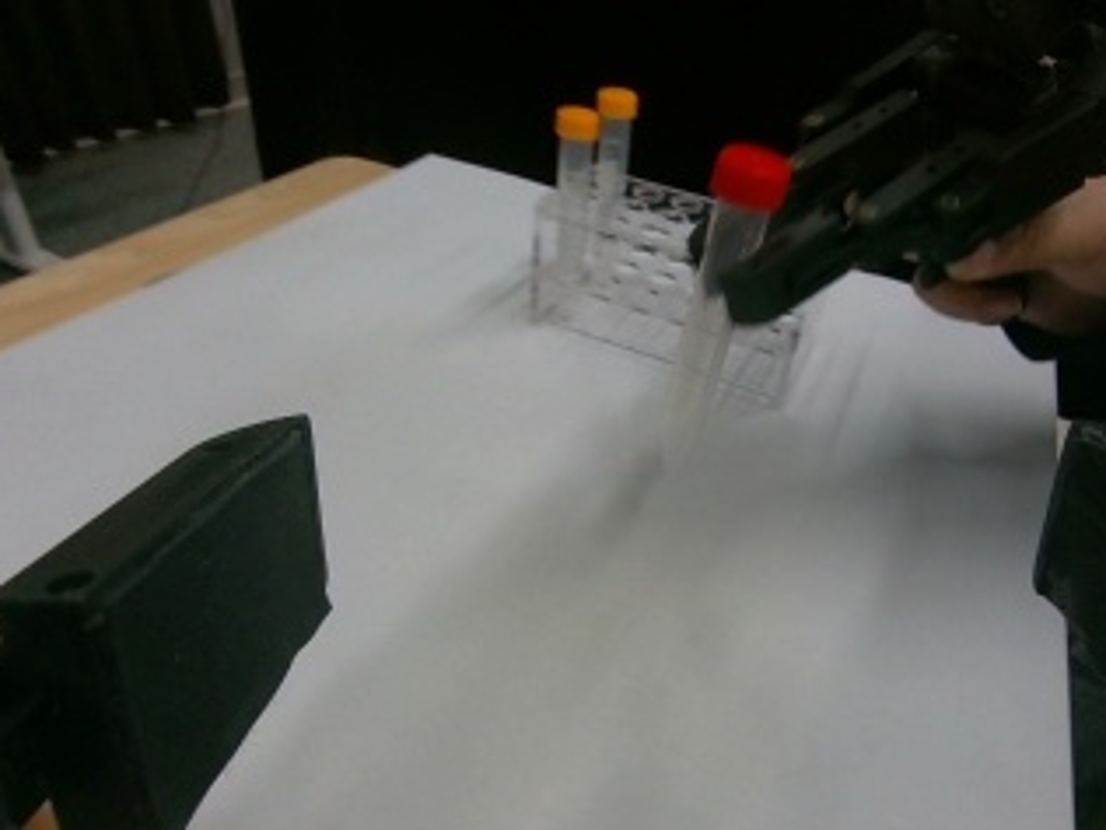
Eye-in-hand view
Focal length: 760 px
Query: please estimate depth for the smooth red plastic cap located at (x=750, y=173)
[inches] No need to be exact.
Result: 8 in, roughly.
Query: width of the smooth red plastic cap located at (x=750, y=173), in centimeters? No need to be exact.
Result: roughly 2 cm
